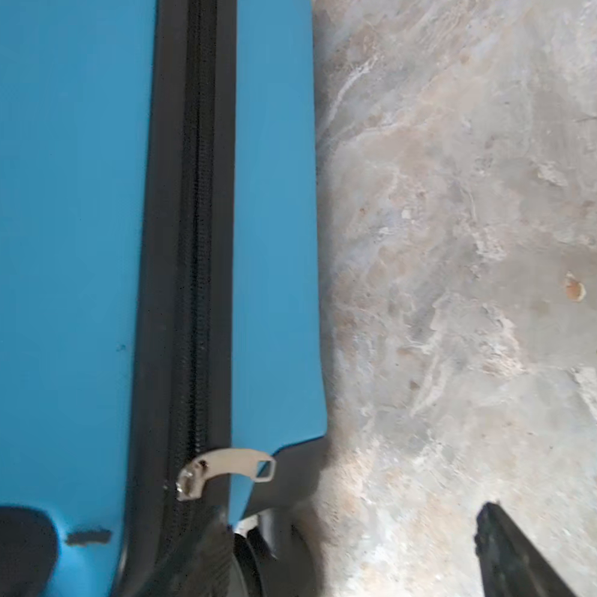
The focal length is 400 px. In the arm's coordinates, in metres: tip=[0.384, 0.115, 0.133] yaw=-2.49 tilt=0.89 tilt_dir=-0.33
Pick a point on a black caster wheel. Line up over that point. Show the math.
Black caster wheel: at (275, 568)
Spot straight below the gripper: (483, 463)
Offset right in the image ≈ -0.107 m
Offset up in the image ≈ -0.055 m
Image right, in the arm's axes = (cos(yaw), sin(yaw)) = (cos(-2.49), sin(-2.49)) = (-0.795, -0.606)
Image up, in the arm's axes = (-sin(yaw), cos(yaw)) = (0.606, -0.795)
Move = offset right × image right + offset up × image up = -0.107 × (-0.795, -0.606) + (-0.055) × (0.606, -0.795) = (0.052, 0.109) m
Target = tip + move = (0.384, 0.115) + (0.052, 0.109) = (0.436, 0.224) m
Distance to move = √(0.052² + 0.109²) = 0.121 m
Lined up already (within 0.02 m)? 0.121 ≥ 0.02, so no
